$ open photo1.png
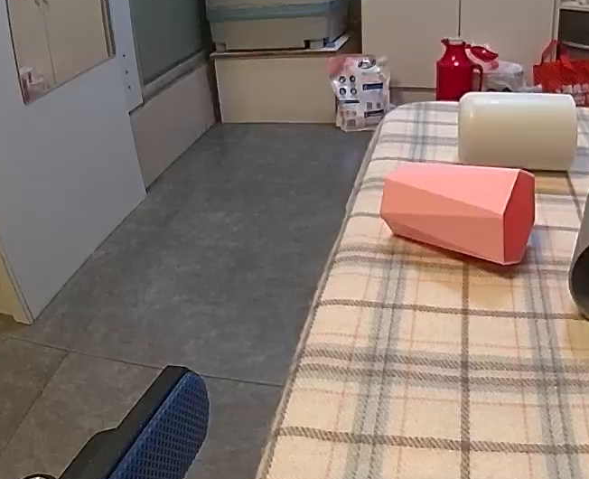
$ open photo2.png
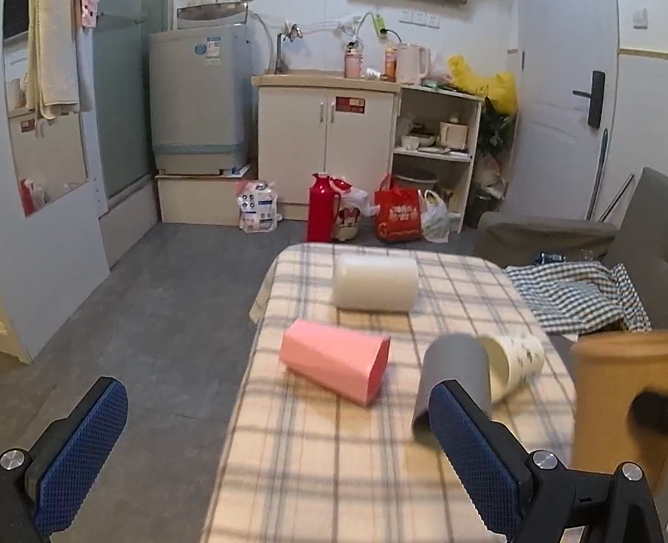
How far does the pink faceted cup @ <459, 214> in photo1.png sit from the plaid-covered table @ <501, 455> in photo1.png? 160 mm
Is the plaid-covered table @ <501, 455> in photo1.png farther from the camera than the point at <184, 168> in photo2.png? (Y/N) N
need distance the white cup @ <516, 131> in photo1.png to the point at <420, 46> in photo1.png 1569 mm
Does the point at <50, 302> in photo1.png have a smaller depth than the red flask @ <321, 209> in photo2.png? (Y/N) Y
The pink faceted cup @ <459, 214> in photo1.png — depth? 339 mm
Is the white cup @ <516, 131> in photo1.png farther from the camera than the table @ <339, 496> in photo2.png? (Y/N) Y
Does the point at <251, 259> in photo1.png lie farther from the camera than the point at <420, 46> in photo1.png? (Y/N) N
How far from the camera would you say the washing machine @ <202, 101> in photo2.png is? 1599 mm
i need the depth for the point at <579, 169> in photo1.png 461 mm
